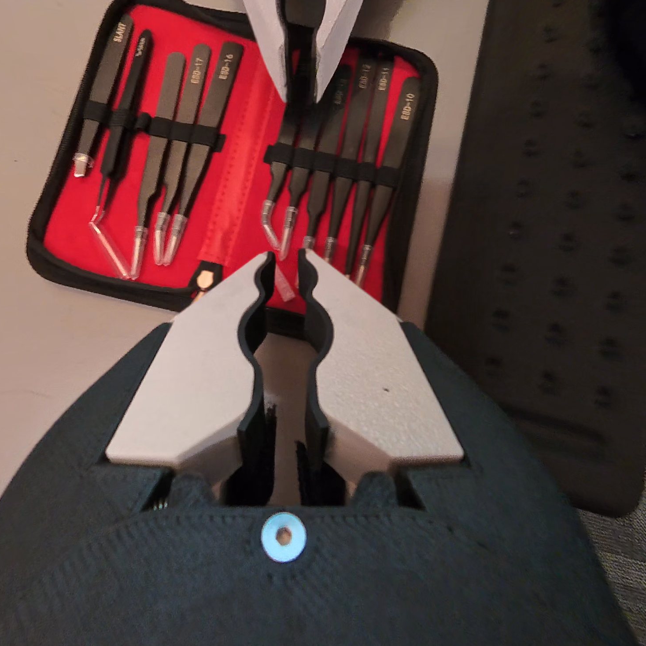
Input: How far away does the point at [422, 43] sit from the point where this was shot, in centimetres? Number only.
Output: 19.6
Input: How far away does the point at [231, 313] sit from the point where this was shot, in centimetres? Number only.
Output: 9.6
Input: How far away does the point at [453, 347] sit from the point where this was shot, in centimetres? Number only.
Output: 17.2
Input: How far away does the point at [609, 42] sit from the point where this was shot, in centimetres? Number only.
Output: 18.3
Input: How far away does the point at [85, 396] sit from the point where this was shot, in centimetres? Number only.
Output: 7.2
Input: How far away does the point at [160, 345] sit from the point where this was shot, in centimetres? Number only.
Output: 8.4
